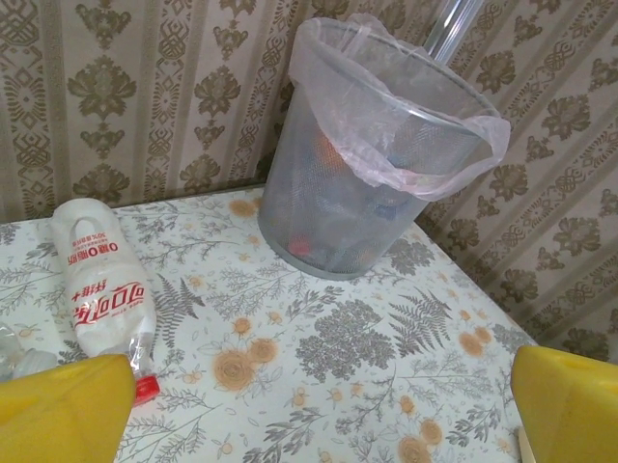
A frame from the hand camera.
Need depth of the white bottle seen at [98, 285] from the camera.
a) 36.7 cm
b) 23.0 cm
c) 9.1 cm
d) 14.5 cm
a

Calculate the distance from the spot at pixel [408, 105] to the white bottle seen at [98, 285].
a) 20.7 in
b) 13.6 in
b

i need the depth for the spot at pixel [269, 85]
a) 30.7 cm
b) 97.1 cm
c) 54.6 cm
c

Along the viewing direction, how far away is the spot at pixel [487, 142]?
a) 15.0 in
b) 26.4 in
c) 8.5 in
a

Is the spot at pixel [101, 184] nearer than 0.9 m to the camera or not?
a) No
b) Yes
b

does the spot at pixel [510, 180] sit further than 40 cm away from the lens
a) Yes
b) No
a

